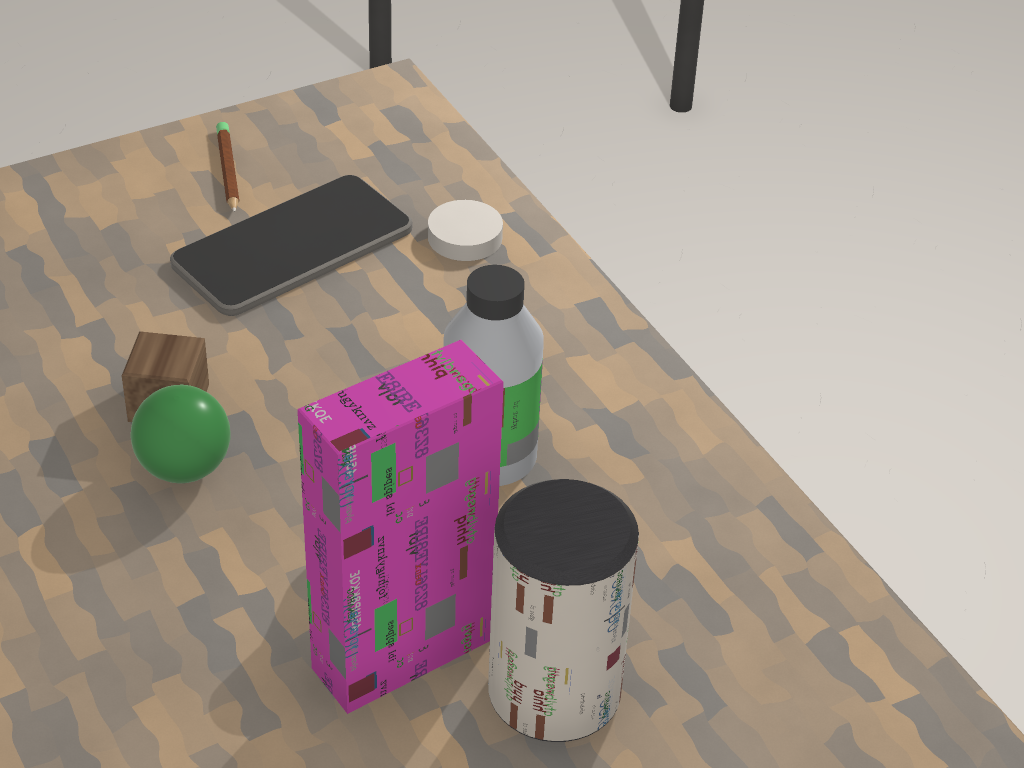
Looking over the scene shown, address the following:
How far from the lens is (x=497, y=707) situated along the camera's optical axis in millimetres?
950

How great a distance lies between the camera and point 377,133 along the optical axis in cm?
132.0

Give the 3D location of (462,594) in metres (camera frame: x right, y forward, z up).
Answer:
(-0.024, 0.953, -0.103)

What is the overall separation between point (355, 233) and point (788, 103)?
4.315ft

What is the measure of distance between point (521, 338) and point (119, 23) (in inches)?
64.86

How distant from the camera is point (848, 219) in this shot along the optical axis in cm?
226.2

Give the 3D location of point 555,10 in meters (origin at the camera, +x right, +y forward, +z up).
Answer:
(0.058, 2.580, 0.495)

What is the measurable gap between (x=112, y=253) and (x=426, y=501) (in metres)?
0.41

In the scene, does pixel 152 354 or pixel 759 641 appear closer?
pixel 759 641

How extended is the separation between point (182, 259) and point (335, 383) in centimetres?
14.3

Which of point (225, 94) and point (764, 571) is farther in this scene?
point (225, 94)

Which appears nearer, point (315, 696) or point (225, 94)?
point (315, 696)

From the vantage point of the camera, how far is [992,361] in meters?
2.08

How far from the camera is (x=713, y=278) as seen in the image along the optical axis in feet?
7.13

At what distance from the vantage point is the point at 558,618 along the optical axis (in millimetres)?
882

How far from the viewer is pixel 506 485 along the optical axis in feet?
3.53

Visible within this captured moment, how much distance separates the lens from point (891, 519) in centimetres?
190.5
